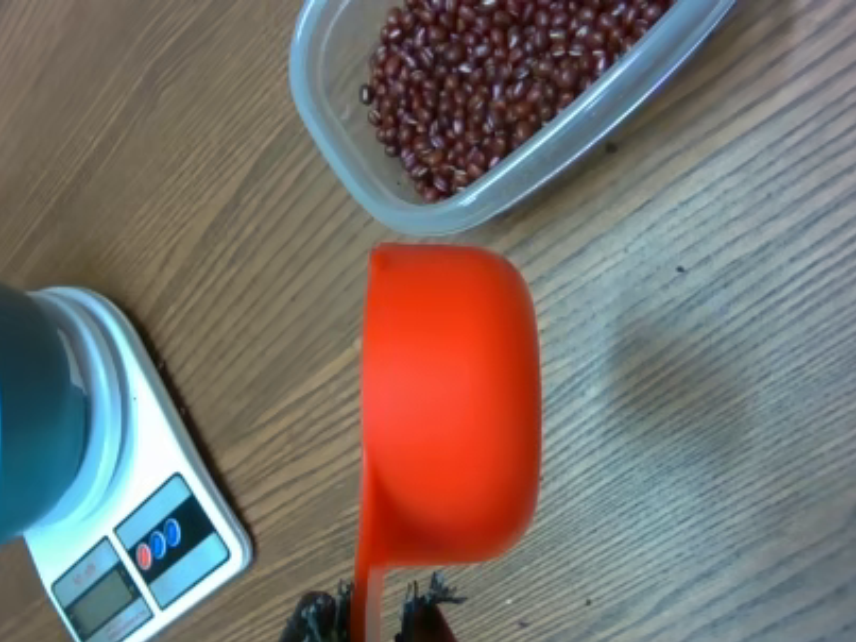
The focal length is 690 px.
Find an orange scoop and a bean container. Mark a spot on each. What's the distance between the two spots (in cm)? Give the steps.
Orange scoop: at (451, 417), depth ≈ 9.1 cm
Bean container: at (597, 107), depth ≈ 21.2 cm
Difference in the image plane ≈ 10.5 cm
Depth difference = 21.2 - 9.1 = 12.1 cm
Total distance = √(difference in the image plane² + depth difference²) = √(10.5² + 12.1²) = 16.0 cm
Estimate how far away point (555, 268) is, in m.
0.292
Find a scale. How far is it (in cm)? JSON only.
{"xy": [139, 543], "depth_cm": 39.0}
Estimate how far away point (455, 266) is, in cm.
10.2
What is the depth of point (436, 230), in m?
0.244
